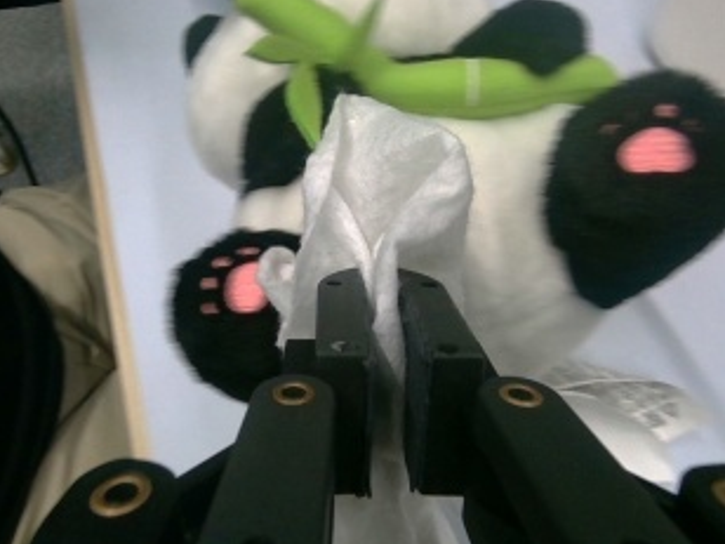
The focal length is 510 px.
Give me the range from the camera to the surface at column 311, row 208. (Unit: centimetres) 11.5 centimetres
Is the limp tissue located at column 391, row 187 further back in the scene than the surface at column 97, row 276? no
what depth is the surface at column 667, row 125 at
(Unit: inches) 5.1 inches
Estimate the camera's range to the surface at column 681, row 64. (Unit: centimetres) 28.6 centimetres
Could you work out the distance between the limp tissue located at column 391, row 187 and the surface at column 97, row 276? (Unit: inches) 13.2 inches
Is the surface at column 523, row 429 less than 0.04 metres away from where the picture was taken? no
